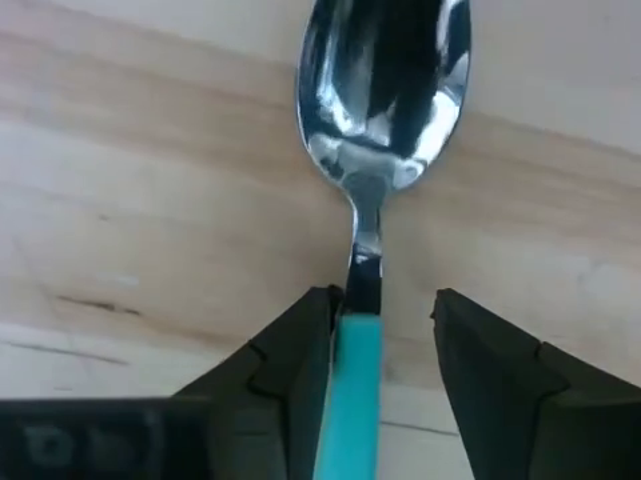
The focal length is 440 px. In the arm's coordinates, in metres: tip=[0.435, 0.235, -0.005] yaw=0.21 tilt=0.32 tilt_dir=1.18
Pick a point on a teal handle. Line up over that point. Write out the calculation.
Teal handle: pixel (350, 414)
Going straight down, the gripper lands at: (389, 308)
Gap right in the picture ≈ -0.013 m
Gap up in the picture ≈ -0.019 m
Picture right, in the arm's axes = (cos(yaw), sin(yaw)) = (cos(0.21), sin(0.21)) = (0.978, 0.208)
Picture up, in the arm's axes = (-sin(yaw), cos(yaw)) = (-0.208, 0.978)
Move = gap right × picture right + gap up × picture up = -0.013 × (0.978, 0.208) + (-0.019) × (-0.208, 0.978) = (-0.009, -0.021) m
Goal = tip + move = (0.435, 0.235) + (-0.009, -0.021) = (0.426, 0.214) m
Distance to move = √((-0.009)² + (-0.021)²) = 0.023 m
Lined up before the move (within 0.02 m)? 0.023 ≥ 0.02, so no
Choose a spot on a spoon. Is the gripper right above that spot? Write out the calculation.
Spoon: pixel (386, 48)
Going straight down, the gripper lands at: (389, 308)
Gap right in the picture ≈ -0.006 m
Gap up in the picture ≈ 0.059 m
Picture right, in the arm's axes = (cos(yaw), sin(yaw)) = (cos(0.21), sin(0.21)) = (0.978, 0.208)
Picture up, in the arm's axes = (-sin(yaw), cos(yaw)) = (-0.208, 0.978)
Move = gap right × picture right + gap up × picture up = -0.006 × (0.978, 0.208) + 0.059 × (-0.208, 0.978) = (-0.018, 0.056) m
Goal = tip + move = (0.435, 0.235) + (-0.018, 0.056) = (0.417, 0.291) m
Distance to move = √((-0.018)² + 0.056²) = 0.059 m
Lined up (within 0.02 m)? 0.059 ≥ 0.02, so no
